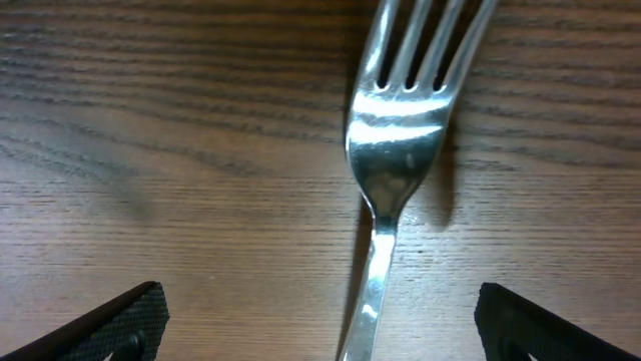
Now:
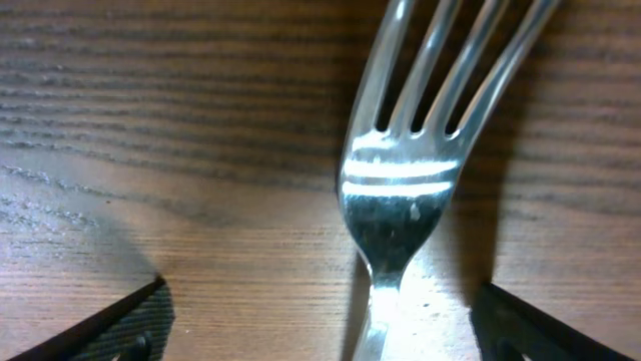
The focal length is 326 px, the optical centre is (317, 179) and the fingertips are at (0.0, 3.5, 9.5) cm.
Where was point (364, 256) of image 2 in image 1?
[367, 199]
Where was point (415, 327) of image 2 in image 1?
[411, 273]
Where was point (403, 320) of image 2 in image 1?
[400, 265]
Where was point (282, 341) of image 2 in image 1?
[294, 288]
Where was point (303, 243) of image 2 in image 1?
[315, 191]
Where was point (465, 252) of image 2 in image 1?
[453, 200]
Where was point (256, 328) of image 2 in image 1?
[272, 274]
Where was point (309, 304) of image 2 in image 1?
[319, 250]
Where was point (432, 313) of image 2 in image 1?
[426, 259]
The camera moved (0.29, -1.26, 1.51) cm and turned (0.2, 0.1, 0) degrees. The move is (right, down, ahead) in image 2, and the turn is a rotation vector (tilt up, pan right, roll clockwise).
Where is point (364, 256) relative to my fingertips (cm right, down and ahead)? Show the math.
Match in image 1: (367, 199)
Lens distortion: small
Without the rotation = (367, 199) rotated by (-0.2, -0.1, 0) degrees = (366, 200)
Disparity in y = 200 - 256 = -56 px
Pixels from centre = 200 - 179 = 21 px
Depth = (focal length * move down - pixels from centre * move ahead) / disparity = (326 * (-1.26) - 21 * 1.51) / (-56) = (-410.76 - 31.71) / (-56) = -442.47 / (-56) = 7.9 cm
Right of the camera = (x - centre x) * depth / focal length = (364 - 317) * 7.9 / 326 = 1.1 cm
Down from the camera = (y - centre y) * depth / focal length = (256 - 179) * 7.9 / 326 = 1.9 cm
Offset = (right, down, depth) - fingertips = (1.1, 1.9, 7.9) - (0.0, 3.5, 9.5) = (1.1, -1.6, -1.6) cm
If I closed now, would that point be between the fingertips? no
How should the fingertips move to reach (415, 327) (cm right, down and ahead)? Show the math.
Match in image 1: (411, 273)
Lens distortion: small
Without the rotation = (411, 273) rotated by (-0.2, -0.1, 0) degrees = (410, 274)
Disparity in y = 274 - 327 = -53 px
Pixels from centre = 274 - 179 = 95 px
Depth = (focal length * move down - pixels from centre * move ahead) / disparity = (326 * (-1.26) - 95 * 1.51) / (-53) = (-410.76 - 143.45) / (-53) = -554.21 / (-53) = 10.5 cm
Right of the camera = (x - centre x) * depth / focal length = (415 - 317) * 10.5 / 326 = 3.2 cm
Down from the camera = (y - centre y) * depth / focal length = (327 - 179) * 10.5 / 326 = 4.8 cm
Offset = (right, down, depth) - fingertips = (3.2, 4.8, 10.5) - (0.0, 3.5, 9.5) = (3.2, 1.3, 1.0) cm
If I closed now, would that point be between the fingertips? maybe
